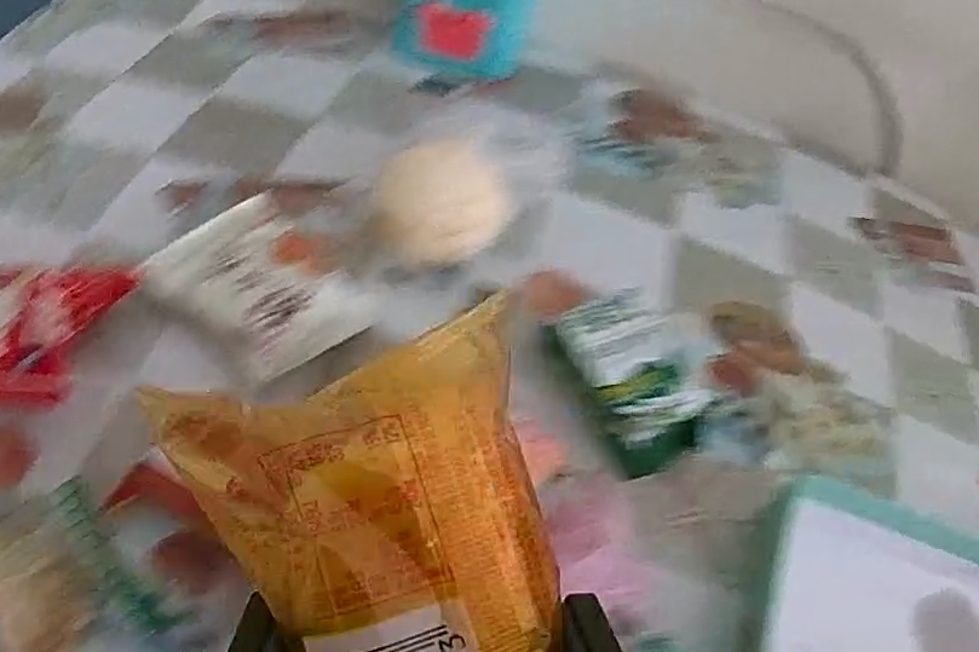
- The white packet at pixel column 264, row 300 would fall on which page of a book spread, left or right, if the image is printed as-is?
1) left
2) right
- 1)
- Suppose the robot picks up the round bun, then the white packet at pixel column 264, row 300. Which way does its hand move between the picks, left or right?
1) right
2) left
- 2)
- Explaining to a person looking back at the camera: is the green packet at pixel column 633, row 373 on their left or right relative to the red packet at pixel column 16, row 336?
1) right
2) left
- 2)
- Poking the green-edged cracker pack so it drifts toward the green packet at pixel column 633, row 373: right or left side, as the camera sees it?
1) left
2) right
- 1)
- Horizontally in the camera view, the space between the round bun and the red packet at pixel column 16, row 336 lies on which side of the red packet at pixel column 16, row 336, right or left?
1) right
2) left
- 1)
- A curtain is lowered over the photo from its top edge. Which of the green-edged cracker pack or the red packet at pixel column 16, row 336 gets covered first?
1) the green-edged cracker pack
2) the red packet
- 2)
